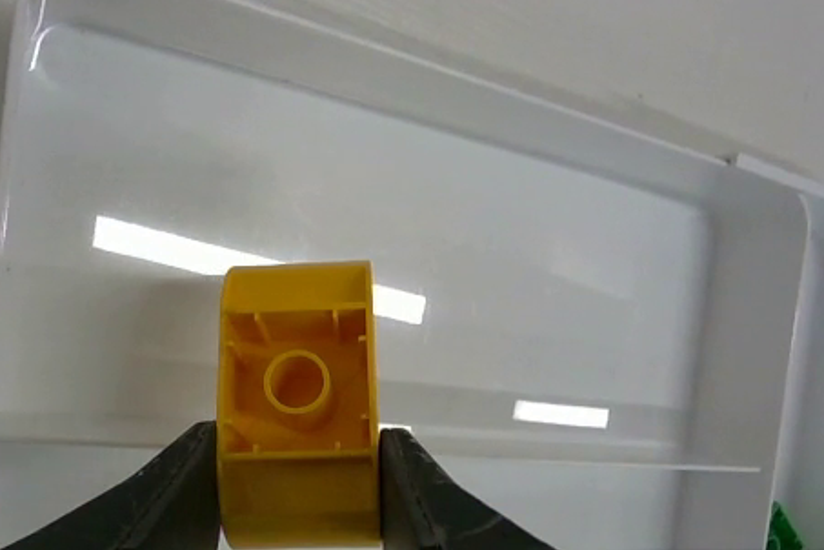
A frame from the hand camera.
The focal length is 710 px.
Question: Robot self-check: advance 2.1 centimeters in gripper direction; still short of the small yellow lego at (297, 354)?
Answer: Nope.

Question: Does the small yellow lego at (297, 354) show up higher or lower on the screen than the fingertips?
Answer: Higher.

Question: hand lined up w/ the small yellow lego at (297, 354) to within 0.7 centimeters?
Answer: Nope.

